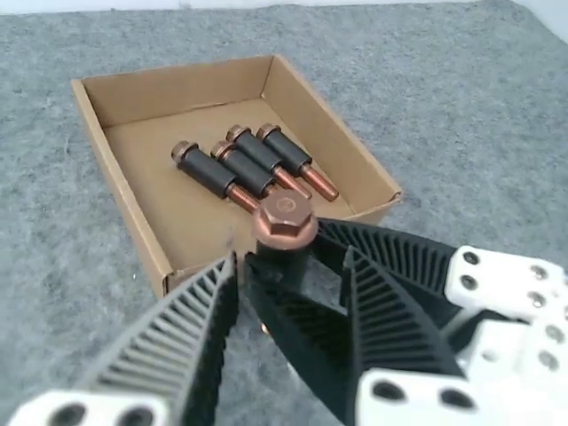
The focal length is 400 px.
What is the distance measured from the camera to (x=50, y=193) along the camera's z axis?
0.24 m

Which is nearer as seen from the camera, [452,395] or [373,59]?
[452,395]

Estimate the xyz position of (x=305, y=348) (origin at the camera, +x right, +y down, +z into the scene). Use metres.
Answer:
(0.006, 0.039, 0.115)

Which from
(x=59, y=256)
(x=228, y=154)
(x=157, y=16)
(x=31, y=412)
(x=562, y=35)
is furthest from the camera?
(x=562, y=35)

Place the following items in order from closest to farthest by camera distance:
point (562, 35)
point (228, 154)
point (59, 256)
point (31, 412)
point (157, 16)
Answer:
point (31, 412), point (59, 256), point (228, 154), point (157, 16), point (562, 35)

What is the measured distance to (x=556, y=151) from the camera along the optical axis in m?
0.40

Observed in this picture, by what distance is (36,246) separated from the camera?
0.730ft

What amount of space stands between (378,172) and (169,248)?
140 millimetres

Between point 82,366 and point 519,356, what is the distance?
0.18 metres

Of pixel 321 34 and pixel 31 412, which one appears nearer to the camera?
pixel 31 412

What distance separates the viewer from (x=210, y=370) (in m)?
0.09

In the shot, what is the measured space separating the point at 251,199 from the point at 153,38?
213 mm

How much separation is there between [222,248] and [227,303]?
0.430ft

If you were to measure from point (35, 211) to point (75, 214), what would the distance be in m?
0.02

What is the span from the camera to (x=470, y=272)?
0.420 ft

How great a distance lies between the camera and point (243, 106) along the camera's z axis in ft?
1.09

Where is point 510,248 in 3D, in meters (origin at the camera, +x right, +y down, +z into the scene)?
(0.168, 0.025, 0.298)

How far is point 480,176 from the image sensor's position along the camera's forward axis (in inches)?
13.57

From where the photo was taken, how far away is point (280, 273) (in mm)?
137

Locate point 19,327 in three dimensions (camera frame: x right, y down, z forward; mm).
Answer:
(-128, 55, 194)

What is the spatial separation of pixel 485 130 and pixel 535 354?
1.105ft

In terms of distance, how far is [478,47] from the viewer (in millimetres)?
508

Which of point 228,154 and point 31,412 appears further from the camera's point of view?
point 228,154
